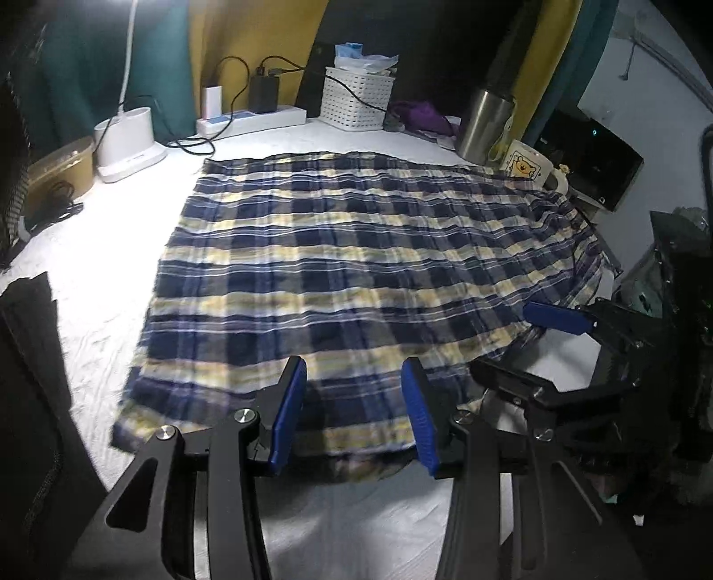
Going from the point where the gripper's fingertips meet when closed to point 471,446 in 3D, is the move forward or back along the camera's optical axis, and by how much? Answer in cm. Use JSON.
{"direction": "back", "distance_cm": 6.8}

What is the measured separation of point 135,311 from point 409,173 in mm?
307

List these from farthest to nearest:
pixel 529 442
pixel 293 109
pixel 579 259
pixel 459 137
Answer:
1. pixel 459 137
2. pixel 293 109
3. pixel 579 259
4. pixel 529 442

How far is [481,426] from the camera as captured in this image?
70 millimetres

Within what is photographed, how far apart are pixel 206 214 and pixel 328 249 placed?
111 mm

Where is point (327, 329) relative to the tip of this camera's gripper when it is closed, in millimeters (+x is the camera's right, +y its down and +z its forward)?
(-15, -16, 21)

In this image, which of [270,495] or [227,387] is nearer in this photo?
[270,495]

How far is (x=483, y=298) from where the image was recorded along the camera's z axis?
7.86 inches

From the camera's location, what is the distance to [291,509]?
97mm

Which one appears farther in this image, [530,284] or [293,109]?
[293,109]

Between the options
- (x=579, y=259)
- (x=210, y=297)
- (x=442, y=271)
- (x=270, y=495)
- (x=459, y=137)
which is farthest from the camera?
(x=459, y=137)

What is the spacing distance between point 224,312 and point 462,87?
2.911 ft

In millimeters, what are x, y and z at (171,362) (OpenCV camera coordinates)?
(-97, 35, 119)

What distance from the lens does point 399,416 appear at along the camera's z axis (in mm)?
124

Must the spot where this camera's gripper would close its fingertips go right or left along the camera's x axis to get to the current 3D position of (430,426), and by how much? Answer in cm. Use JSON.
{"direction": "right", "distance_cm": 2.3}

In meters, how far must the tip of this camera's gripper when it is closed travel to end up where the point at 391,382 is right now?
0.02

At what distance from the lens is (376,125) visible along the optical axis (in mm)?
446

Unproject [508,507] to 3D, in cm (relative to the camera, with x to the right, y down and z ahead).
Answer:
(9.2, 12.5, 10.6)

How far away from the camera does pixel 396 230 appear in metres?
0.23

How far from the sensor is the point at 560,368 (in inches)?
7.31

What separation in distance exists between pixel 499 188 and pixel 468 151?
17.6 centimetres

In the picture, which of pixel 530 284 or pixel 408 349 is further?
pixel 530 284

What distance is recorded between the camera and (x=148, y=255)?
16.9 centimetres

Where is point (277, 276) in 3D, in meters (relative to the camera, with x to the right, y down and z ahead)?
(-0.049, -0.012, 0.170)

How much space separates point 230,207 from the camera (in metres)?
0.21

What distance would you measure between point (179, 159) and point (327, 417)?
0.36 m

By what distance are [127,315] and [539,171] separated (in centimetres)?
60.2
